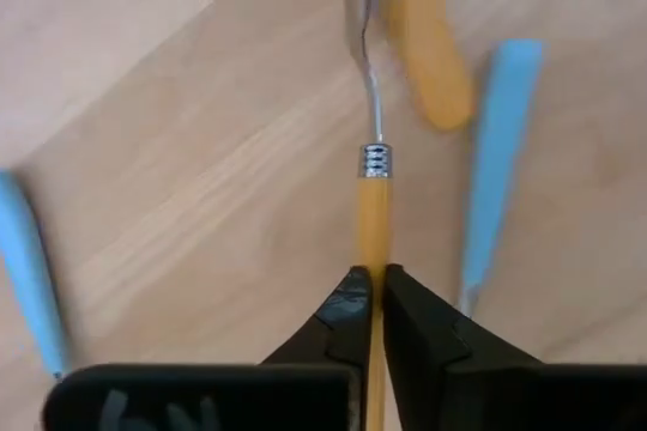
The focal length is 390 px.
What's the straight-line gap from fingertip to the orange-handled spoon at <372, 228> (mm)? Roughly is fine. ~20 mm
